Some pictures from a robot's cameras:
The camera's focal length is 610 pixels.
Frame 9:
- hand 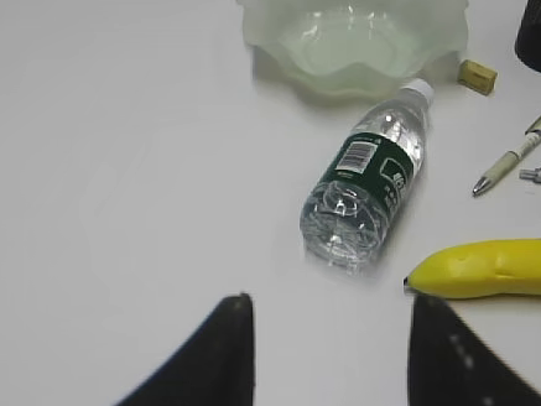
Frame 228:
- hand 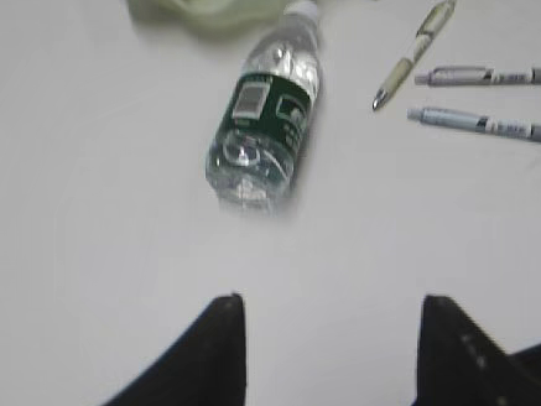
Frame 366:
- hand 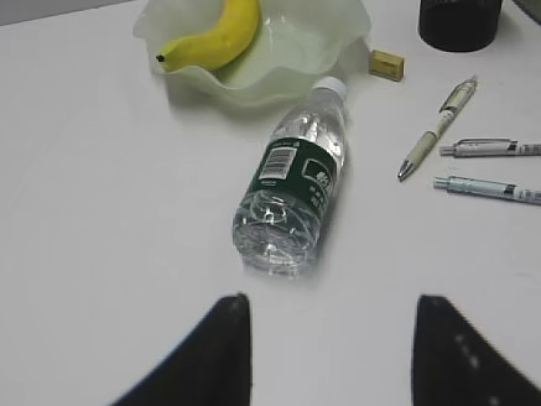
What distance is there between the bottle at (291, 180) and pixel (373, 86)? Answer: ~18.8 centimetres.
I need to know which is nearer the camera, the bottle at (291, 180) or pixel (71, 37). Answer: The bottle at (291, 180).
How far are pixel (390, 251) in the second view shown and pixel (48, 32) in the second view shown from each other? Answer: ~34.8 centimetres.
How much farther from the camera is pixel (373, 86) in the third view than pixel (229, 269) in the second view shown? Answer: 14.3 centimetres.
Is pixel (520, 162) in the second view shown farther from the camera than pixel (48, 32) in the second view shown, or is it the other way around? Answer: Pixel (48, 32) in the second view shown.
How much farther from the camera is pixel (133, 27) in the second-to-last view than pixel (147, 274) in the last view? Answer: 8.7 centimetres.
